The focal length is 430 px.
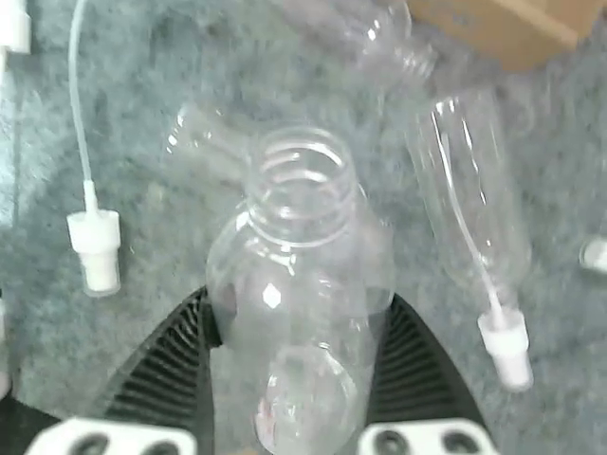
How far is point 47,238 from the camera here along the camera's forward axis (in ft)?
0.748

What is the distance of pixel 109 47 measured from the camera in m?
0.210

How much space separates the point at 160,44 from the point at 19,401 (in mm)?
216

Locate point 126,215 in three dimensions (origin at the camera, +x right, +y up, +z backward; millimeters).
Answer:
(-98, 7, -226)

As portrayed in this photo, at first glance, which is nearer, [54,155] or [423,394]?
[423,394]

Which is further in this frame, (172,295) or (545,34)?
(172,295)

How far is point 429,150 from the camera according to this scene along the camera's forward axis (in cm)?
22.1

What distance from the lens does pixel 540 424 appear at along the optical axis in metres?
0.252

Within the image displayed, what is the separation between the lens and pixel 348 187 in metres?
0.216

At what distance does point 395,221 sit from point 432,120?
5.5cm

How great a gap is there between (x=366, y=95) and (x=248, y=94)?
59mm

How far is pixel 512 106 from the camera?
0.217 m

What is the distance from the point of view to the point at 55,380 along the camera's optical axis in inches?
9.63

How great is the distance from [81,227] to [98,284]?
3.0 centimetres

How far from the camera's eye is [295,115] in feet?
0.711

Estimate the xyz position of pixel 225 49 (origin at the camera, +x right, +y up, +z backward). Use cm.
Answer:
(-4.3, 8.8, -21.0)

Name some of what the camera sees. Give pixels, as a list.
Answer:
- uncapped clear bottle [302, 219]

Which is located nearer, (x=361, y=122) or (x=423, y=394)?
(x=423, y=394)
